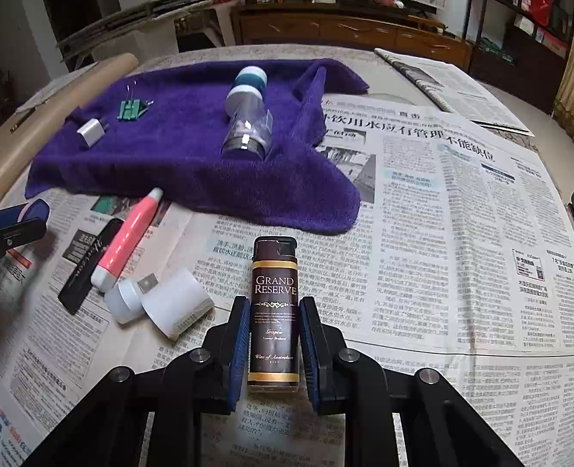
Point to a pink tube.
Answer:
[129, 240]

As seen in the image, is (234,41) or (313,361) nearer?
(313,361)

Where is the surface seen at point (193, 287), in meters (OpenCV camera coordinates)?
(-0.046, 0.027, 0.124)

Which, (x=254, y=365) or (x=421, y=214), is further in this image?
(x=421, y=214)

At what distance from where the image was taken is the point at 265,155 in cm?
17.5

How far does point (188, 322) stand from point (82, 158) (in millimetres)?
191

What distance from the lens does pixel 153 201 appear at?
7.01 inches

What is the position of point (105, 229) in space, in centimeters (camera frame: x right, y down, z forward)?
(-13.7, -0.4, 16.7)

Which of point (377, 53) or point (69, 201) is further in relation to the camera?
point (377, 53)

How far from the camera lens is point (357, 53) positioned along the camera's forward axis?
0.401 m

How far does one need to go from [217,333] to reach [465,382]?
5.36 inches

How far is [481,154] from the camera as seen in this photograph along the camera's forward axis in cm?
21.9

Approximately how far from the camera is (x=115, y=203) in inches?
7.74

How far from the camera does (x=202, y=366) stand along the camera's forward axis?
0.068m

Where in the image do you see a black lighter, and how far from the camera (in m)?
(89, 267), 0.149 m

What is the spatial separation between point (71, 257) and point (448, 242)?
291 mm

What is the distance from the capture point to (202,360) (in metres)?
0.070

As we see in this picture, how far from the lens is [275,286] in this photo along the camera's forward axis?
0.114 m

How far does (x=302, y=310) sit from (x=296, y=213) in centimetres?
8.0
